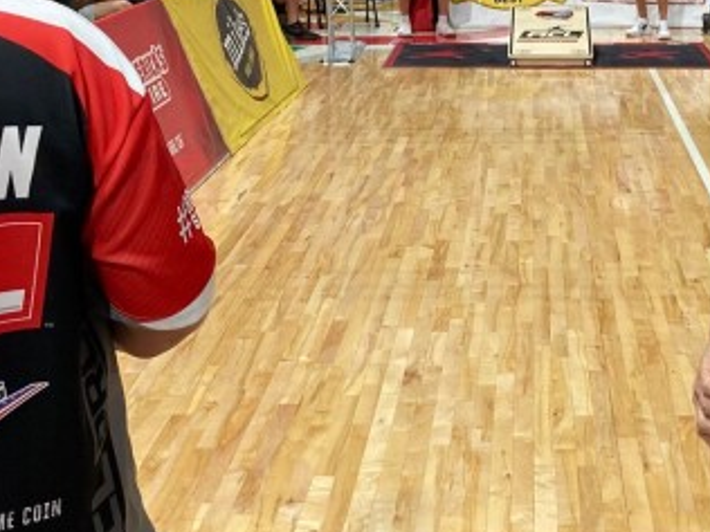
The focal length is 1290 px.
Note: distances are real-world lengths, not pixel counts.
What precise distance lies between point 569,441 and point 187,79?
4470 millimetres

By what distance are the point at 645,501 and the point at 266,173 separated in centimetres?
449

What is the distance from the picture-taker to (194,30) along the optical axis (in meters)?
8.34

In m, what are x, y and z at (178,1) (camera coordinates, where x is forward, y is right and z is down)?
(8.14, -1.08, -1.65)

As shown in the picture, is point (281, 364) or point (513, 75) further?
point (513, 75)

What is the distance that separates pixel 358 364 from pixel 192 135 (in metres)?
3.24

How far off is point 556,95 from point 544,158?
6.71ft

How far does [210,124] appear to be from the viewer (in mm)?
8382

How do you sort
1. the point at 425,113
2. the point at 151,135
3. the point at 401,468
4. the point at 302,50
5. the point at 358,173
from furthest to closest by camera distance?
the point at 302,50 → the point at 425,113 → the point at 358,173 → the point at 401,468 → the point at 151,135

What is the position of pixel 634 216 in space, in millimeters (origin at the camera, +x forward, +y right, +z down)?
(6885, 1520, -265)

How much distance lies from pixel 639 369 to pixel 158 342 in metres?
3.59

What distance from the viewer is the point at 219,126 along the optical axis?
336 inches

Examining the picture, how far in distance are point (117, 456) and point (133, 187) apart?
37cm

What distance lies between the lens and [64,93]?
143 cm

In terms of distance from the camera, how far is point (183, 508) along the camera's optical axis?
4.12m

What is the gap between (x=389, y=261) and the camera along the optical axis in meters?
6.34

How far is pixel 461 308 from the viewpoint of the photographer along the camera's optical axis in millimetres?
5685

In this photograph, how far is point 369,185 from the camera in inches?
303

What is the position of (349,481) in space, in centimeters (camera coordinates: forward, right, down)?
(422, -1, 69)

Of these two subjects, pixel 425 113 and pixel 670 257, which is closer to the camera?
pixel 670 257

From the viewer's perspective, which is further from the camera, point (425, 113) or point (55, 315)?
point (425, 113)

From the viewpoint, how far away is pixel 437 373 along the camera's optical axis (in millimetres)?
5026

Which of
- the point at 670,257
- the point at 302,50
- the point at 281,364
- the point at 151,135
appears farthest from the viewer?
the point at 302,50
